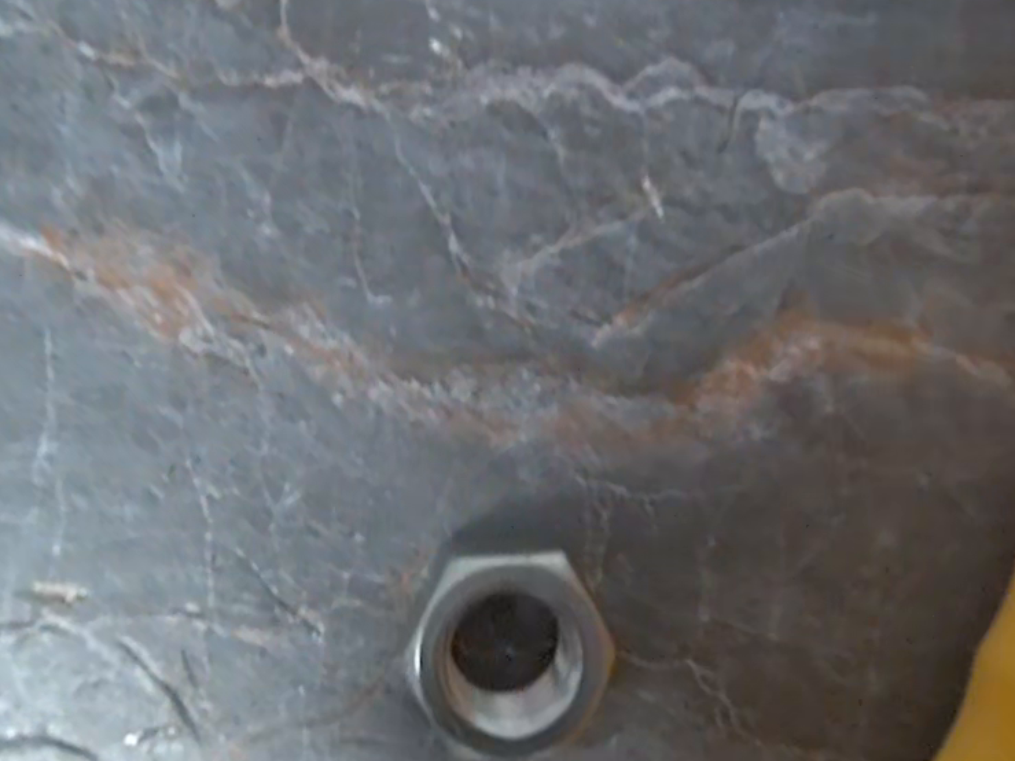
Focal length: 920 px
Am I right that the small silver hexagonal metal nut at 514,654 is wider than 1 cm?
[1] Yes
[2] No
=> 1
